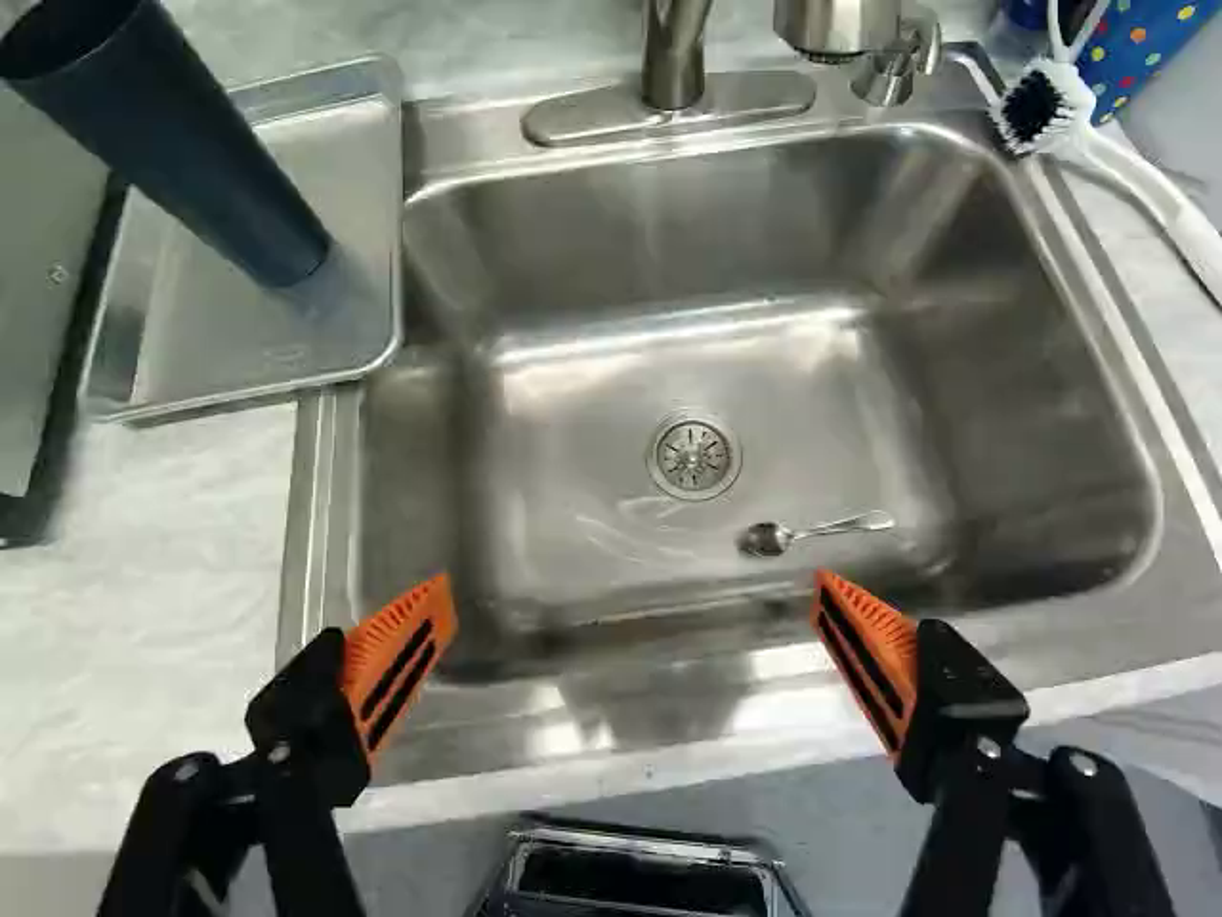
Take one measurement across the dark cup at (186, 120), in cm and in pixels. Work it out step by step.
True span ≈ 7.8 cm
Opposite edges: (134, 184), (217, 82)
Span in pixels = √((217 - 134)² + (184 - 82)²) = 132 px
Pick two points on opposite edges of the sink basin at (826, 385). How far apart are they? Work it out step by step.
True span ≈ 60.1 cm
Opposite edges: (298, 459), (1115, 345)
Span in pixels = √((1115 - 298)² + (459 - 345)²) = 825 px
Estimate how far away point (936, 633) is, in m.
0.125
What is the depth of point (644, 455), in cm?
54.0
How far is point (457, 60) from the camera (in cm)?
41.0
